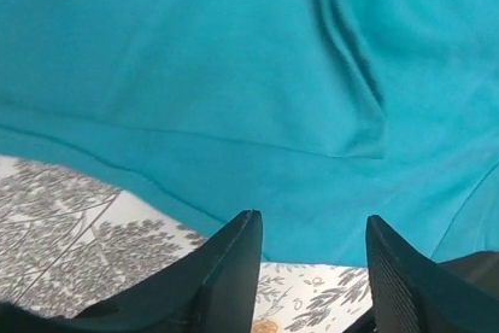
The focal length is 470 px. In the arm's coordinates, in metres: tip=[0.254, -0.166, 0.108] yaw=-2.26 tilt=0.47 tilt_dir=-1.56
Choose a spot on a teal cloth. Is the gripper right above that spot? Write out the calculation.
Teal cloth: pixel (321, 51)
Spot straight below the gripper: (240, 104)
Offset right in the image: about 0.040 m
Offset up in the image: about 0.021 m
Image right, in the arm's axes = (cos(yaw), sin(yaw)) = (cos(-2.26), sin(-2.26)) = (-0.636, -0.772)
Image up, in the arm's axes = (-sin(yaw), cos(yaw)) = (0.772, -0.636)
Move = offset right * image right + offset up * image up = 0.040 * (-0.636, -0.772) + 0.021 * (0.772, -0.636) = (-0.009, -0.044) m
Target = tip + move = (0.254, -0.166) + (-0.009, -0.044) = (0.245, -0.210) m
Distance to move = sqrt((-0.009)^2 + (-0.044)^2) = 0.045 m
Lined up (within 0.02 m)? 0.045 >= 0.02, so no
